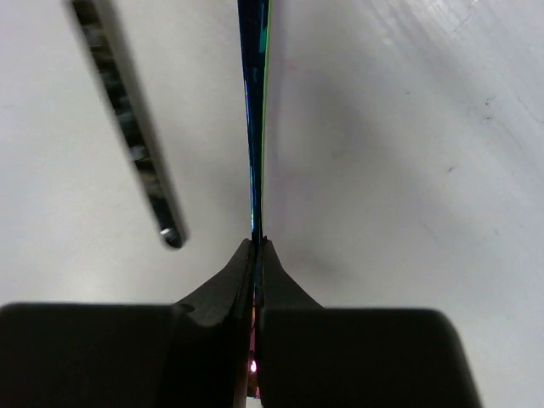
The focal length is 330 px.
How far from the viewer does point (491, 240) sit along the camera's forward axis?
153 millimetres

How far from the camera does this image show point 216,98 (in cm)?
13.5

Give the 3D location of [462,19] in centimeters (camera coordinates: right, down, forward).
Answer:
(6.2, -6.2, 10.8)

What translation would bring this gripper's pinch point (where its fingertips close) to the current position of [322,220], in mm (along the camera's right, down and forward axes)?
(31, -11, 12)

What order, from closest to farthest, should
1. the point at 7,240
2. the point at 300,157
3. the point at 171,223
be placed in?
the point at 300,157, the point at 171,223, the point at 7,240

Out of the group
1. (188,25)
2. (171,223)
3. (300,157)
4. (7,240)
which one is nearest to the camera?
(188,25)

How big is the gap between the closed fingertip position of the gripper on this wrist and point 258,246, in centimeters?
1.7

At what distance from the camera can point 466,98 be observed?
12.1cm

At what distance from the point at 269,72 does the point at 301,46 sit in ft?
0.05

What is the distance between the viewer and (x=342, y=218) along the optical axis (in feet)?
0.52

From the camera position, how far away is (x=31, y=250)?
20.8 centimetres

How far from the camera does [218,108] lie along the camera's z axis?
5.40 inches

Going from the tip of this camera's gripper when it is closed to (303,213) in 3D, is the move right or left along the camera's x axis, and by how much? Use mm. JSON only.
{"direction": "right", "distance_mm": 21}

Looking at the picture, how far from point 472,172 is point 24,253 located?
10.12 inches

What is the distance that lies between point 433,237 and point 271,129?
0.09 meters

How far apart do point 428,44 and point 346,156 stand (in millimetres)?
49

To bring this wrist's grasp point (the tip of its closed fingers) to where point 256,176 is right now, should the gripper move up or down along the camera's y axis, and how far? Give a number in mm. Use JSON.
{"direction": "up", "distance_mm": 30}

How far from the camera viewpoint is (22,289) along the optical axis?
23.4 cm

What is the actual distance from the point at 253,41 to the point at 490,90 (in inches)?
3.38

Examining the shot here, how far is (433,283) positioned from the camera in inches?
6.81

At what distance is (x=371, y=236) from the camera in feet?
0.53

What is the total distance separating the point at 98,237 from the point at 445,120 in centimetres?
18.7

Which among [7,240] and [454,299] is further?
[7,240]

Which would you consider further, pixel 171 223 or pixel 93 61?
pixel 171 223

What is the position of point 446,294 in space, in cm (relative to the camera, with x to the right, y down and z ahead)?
(9.3, 4.6, 17.6)

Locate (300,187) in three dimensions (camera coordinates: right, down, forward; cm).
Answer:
(1.3, -1.0, 15.3)
